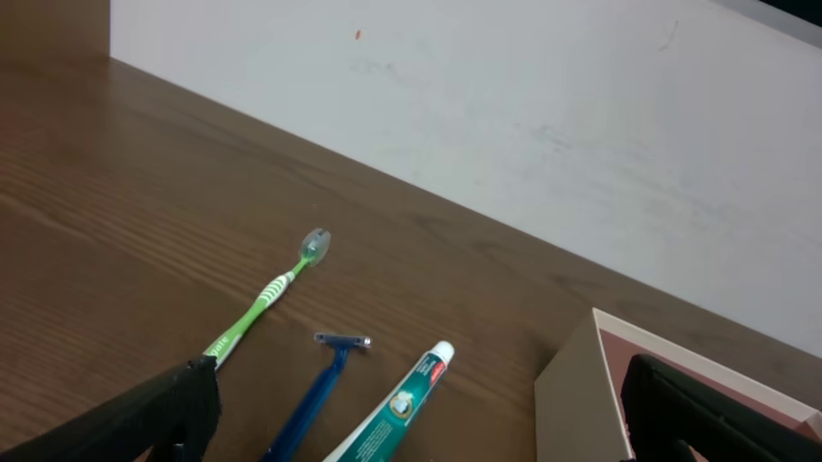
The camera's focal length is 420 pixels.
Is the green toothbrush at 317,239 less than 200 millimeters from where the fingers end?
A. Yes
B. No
B
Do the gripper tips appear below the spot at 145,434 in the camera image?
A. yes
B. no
B
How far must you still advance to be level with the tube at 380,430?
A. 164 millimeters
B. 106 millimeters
B
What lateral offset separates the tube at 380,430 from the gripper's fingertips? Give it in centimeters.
2.0 centimeters to the left
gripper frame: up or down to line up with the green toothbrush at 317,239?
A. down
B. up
A
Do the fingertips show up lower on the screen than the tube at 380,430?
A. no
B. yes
A
